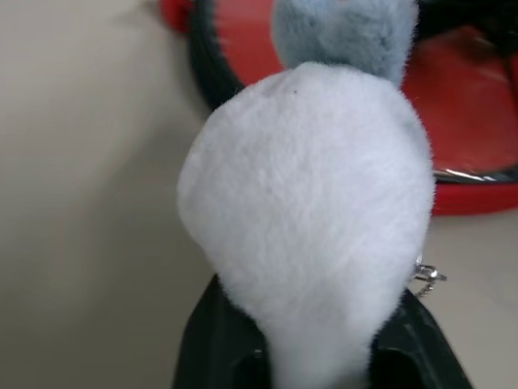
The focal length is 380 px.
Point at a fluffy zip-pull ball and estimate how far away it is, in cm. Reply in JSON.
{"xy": [308, 213], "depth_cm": 5.8}
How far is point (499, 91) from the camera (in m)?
0.164
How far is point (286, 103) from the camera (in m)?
0.066
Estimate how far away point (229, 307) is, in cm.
6.6
